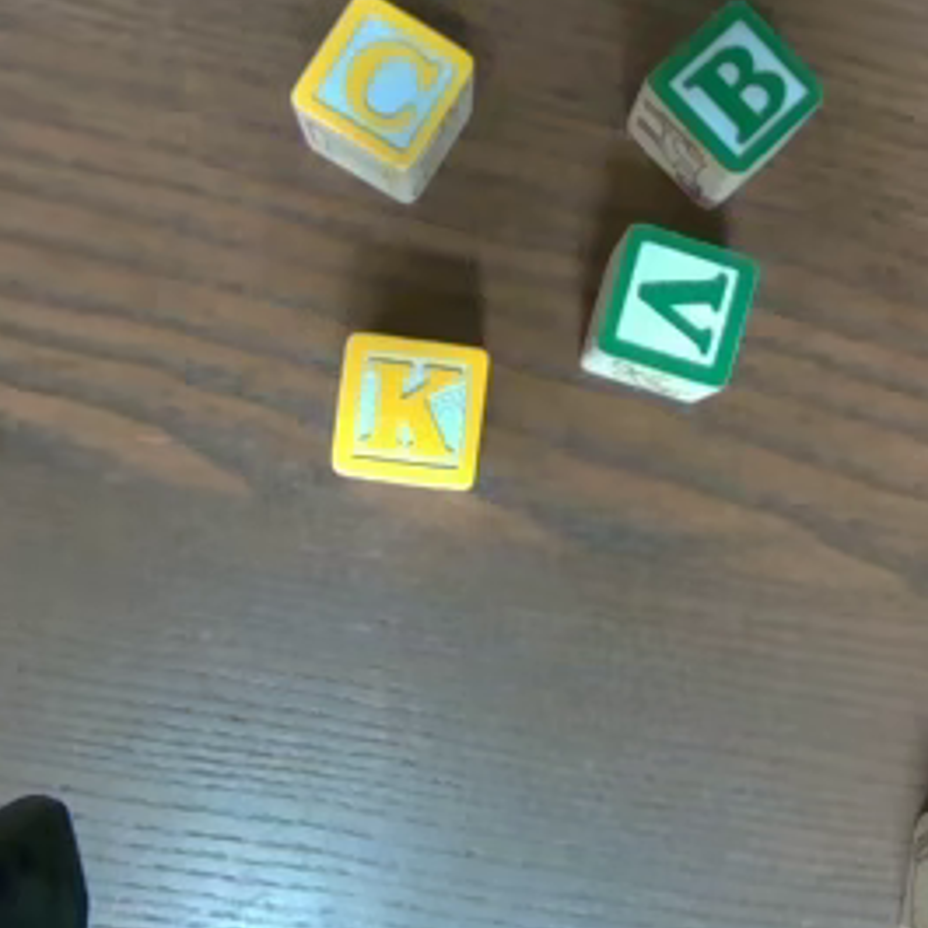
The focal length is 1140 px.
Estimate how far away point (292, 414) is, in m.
0.267
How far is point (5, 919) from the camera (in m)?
0.083
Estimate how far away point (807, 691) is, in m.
0.279
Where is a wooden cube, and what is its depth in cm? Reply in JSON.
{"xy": [730, 96], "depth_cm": 25.2}
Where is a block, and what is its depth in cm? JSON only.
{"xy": [379, 96], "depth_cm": 24.3}
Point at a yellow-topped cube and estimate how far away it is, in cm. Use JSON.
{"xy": [411, 397], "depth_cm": 24.1}
